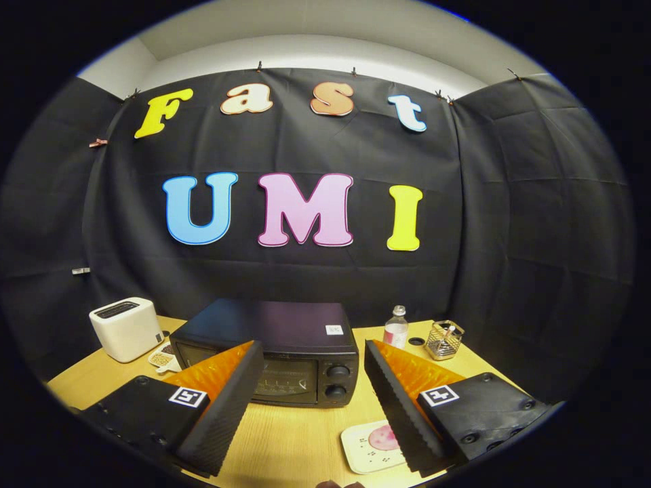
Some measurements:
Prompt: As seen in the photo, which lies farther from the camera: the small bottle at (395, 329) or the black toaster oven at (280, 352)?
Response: the small bottle

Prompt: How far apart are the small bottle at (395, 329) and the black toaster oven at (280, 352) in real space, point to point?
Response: 30.8 centimetres

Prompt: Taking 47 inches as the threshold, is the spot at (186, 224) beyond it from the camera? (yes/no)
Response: no

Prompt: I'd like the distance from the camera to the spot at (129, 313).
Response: 38.3 centimetres

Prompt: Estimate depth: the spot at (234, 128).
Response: 75.2 centimetres

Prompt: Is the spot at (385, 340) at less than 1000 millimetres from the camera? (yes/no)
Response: yes

